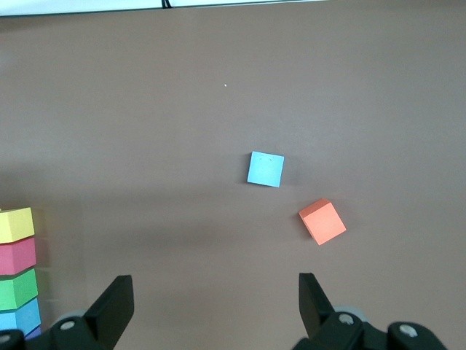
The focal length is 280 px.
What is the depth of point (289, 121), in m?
0.583
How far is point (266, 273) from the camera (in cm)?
60.3
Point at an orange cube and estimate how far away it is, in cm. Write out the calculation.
Position in the image: (322, 222)
Edge pixels: (312, 203), (331, 237)
Size in the image = √((331 − 312)² + (237 − 203)²) = 39 px
Physical size ≈ 7.7 cm
Distance from the camera = focal length × physical size / size in the image = 280 × 7.7 / 39 = 55.3 cm
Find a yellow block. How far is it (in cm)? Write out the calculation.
Position in the image: (17, 226)
Edge pixels: (14, 210), (17, 240)
Size in the image = √((17 − 14)² + (240 − 210)²) = 30 px
Physical size ≈ 6.2 cm
Distance from the camera = focal length × physical size / size in the image = 280 × 6.2 / 30 = 57.9 cm
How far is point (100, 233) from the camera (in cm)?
60.6
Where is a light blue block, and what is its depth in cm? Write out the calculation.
Position in the image: (266, 167)
Edge pixels: (250, 166), (281, 171)
Size in the image = √((281 − 250)² + (171 − 166)²) = 31 px
Physical size ≈ 5.9 cm
Distance from the camera = focal length × physical size / size in the image = 280 × 5.9 / 31 = 53.3 cm
